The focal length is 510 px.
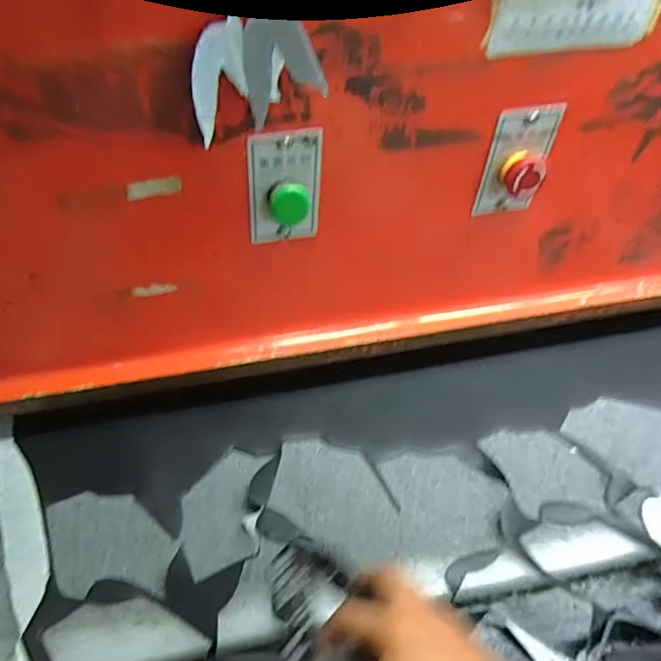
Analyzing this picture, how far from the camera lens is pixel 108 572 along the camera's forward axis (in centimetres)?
40.7

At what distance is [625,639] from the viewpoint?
1.471 feet

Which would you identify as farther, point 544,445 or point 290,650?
point 544,445

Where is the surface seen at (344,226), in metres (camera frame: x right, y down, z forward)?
(0.010, -0.091, 0.481)

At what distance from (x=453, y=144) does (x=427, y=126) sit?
0.108 feet

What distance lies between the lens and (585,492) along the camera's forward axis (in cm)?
51.8

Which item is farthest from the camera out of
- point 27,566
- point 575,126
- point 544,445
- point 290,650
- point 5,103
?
point 544,445

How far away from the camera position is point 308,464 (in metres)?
0.511

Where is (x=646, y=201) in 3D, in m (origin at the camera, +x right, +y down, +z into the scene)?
(0.318, -0.125, 0.577)

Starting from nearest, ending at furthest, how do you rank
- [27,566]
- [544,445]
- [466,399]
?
[27,566] < [544,445] < [466,399]

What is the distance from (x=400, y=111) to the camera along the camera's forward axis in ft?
1.406

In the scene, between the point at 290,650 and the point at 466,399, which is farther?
the point at 466,399

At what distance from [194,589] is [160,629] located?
0.041 meters

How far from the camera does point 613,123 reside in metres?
0.507

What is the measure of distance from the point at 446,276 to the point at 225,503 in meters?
0.326

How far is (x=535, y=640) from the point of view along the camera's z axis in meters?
0.434

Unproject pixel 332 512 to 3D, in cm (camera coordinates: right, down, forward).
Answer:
(0.1, 17.9, 47.8)

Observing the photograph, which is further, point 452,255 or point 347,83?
point 452,255

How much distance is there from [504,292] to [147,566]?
1.556 feet

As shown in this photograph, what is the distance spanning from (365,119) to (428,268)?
17.5 cm

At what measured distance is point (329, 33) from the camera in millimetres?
374

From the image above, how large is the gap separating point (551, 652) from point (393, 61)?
0.494 meters

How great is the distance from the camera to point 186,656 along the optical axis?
37.6 cm
